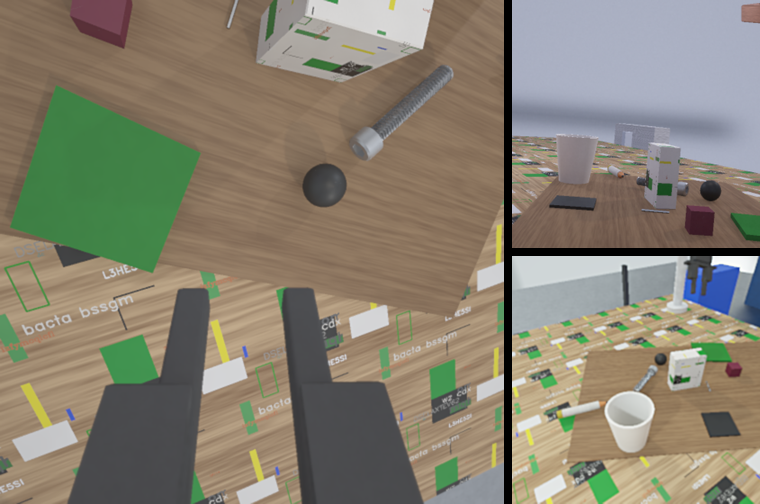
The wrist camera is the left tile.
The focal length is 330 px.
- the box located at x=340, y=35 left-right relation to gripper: Right
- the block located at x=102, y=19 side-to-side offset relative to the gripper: Left: 86 mm
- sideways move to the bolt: Right: 129 mm
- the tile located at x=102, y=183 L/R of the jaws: Left
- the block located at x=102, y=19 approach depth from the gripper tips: 173 mm
